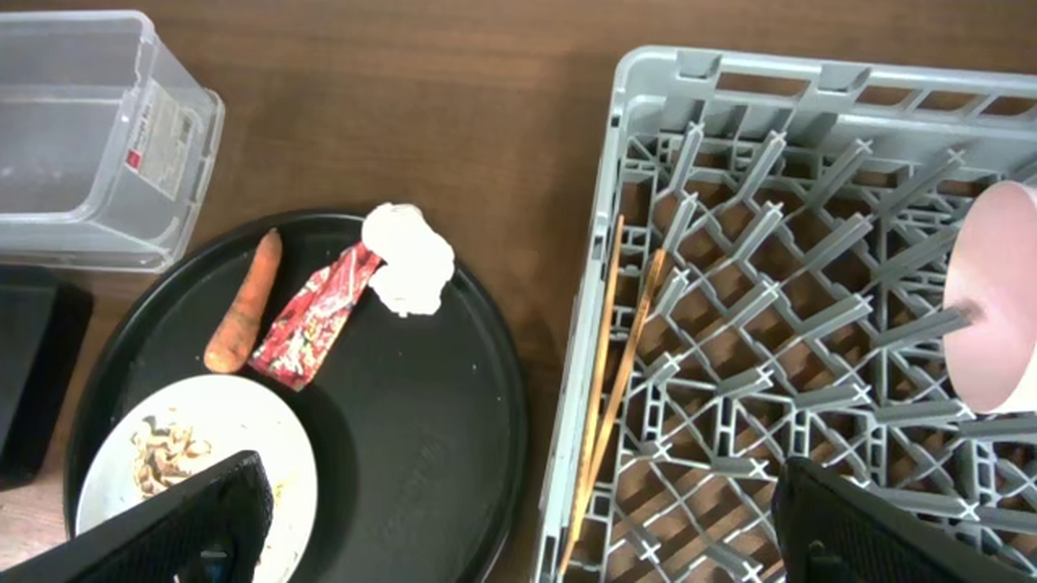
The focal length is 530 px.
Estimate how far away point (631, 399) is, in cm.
38.1
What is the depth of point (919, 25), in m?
0.47
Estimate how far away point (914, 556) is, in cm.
6.2
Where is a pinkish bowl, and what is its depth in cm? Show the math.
Location: (1002, 316)
Opposite edges: (989, 188), (989, 413)
Size in the image = 413 − 188 = 225 px
Physical size ≈ 12.0 cm
Depth = focal length × physical size / size in the image = 530 × 12.0 / 225 = 28.3 cm
